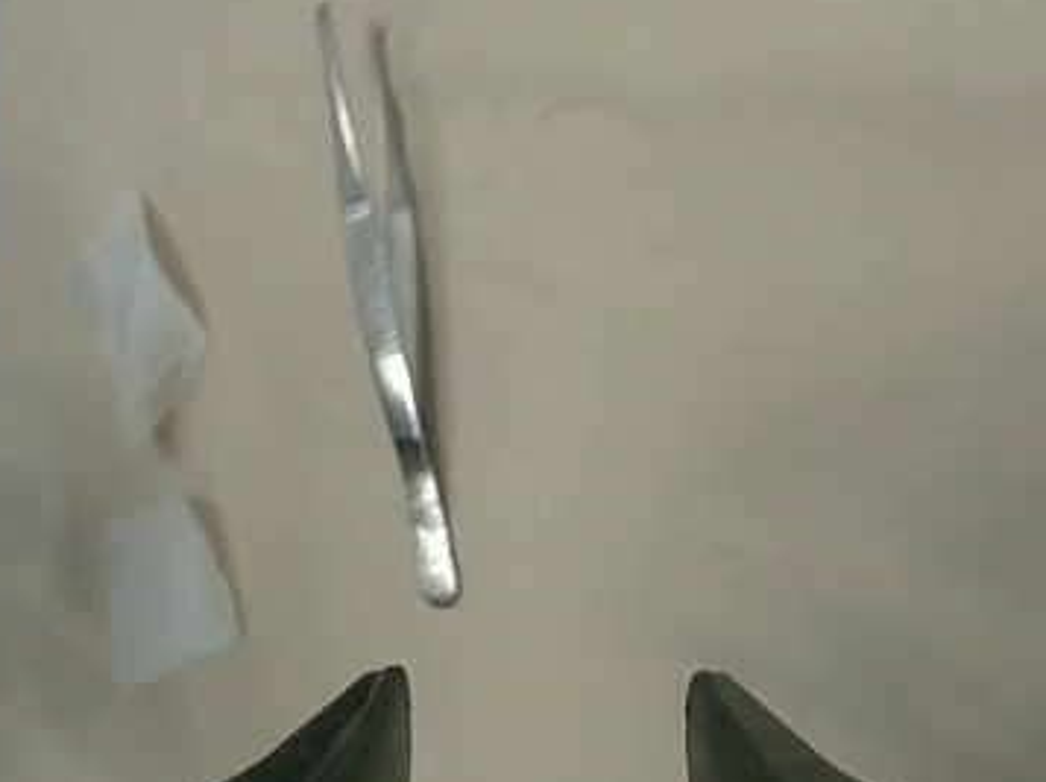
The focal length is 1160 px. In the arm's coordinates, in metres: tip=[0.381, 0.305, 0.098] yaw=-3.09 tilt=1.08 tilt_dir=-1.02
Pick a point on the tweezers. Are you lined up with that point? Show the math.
Tweezers: pixel (379, 241)
Where the gripper would land if lowered straight down: (819, 664)
Offset right in the picture ≈ -0.110 m
Offset up in the picture ≈ 0.094 m
Picture right, in the arm's axes = (cos(yaw), sin(yaw)) = (cos(-3.09), sin(-3.09)) = (-0.999, -0.052)
Picture up, in the arm's axes = (-sin(yaw), cos(yaw)) = (0.052, -0.999)
Move = offset right · picture right + offset up · picture up = -0.110 · (-0.999, -0.052) + 0.094 · (0.052, -0.999) = (0.115, -0.088) m
New position = tip + move = (0.381, 0.305) + (0.115, -0.088) = (0.496, 0.217) m
Distance to move = √(0.115² + (-0.088)²) = 0.145 m
Lined up (within 0.02 m)? 0.145 ≥ 0.02, so no
